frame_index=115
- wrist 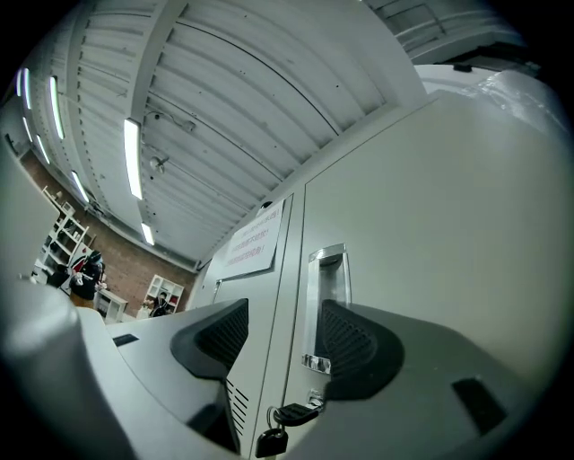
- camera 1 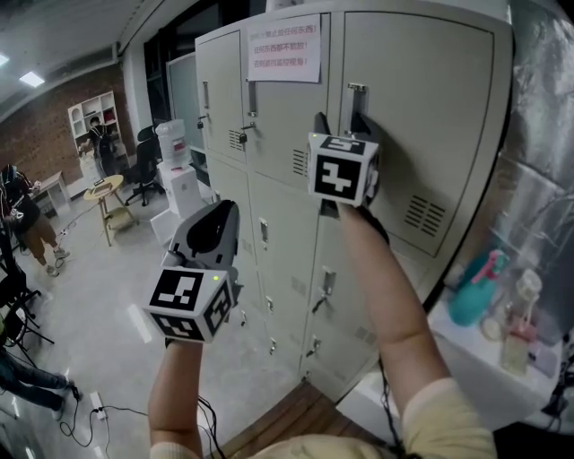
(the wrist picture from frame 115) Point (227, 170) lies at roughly 4.6 ft from the camera.
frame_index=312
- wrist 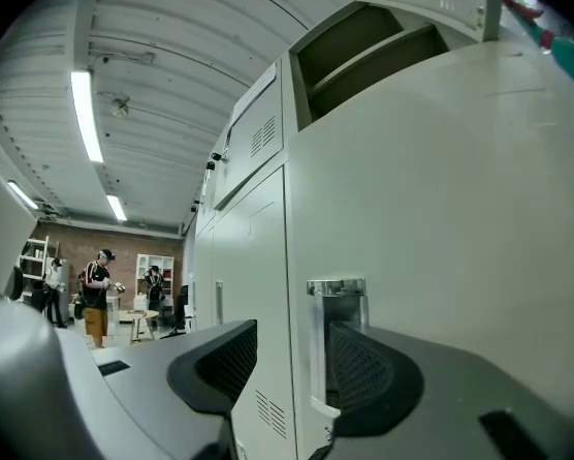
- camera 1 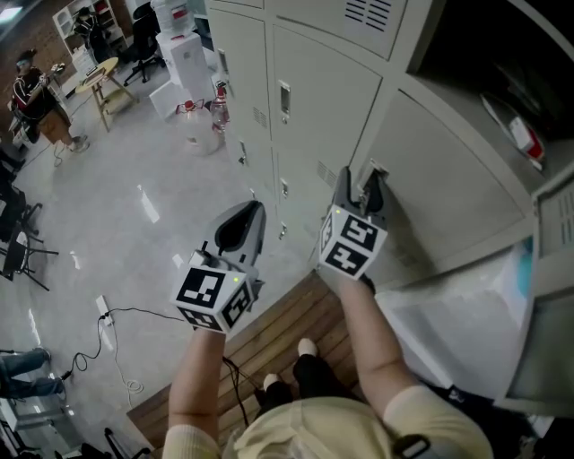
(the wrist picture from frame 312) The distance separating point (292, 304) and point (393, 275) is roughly 0.3 ft.
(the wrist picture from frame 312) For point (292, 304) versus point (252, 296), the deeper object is point (252, 296).
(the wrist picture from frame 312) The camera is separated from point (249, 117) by 1.1 ft.
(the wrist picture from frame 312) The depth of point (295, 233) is 0.5 ft.
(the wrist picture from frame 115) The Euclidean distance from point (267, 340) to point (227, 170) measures 5.4 ft.
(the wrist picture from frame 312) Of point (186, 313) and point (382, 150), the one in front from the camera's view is point (382, 150).
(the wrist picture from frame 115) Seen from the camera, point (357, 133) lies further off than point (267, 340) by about 2.2 ft.
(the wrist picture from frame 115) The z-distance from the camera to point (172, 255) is 12.0 ft.
